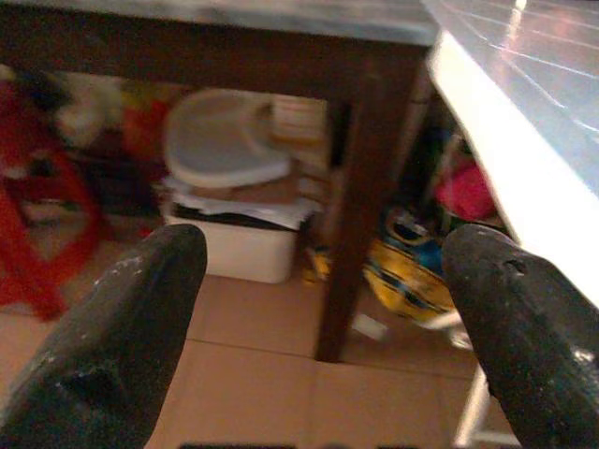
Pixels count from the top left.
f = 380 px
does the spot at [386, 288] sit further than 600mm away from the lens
Yes.
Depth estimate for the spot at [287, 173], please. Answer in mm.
About 871mm.
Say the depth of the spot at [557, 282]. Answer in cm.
About 6.8cm.
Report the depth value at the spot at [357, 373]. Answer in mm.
About 809mm.
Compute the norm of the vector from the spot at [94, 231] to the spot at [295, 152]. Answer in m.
About 0.503m.
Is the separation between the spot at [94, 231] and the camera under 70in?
Yes.
